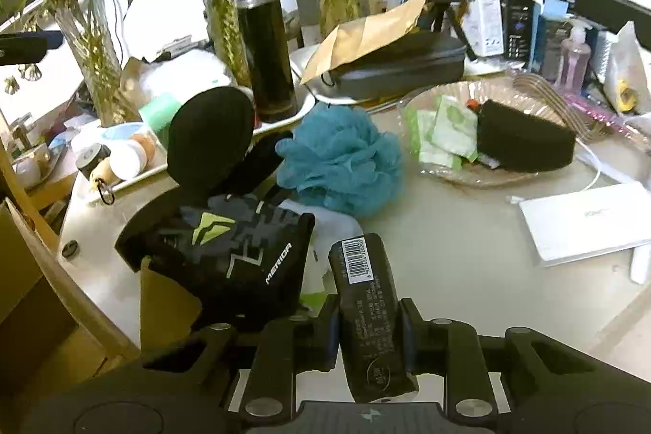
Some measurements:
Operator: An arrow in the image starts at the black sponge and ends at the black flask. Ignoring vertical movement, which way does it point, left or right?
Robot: Left
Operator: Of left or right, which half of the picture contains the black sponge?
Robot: Right
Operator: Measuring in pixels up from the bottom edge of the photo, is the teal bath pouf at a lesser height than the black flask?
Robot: Yes
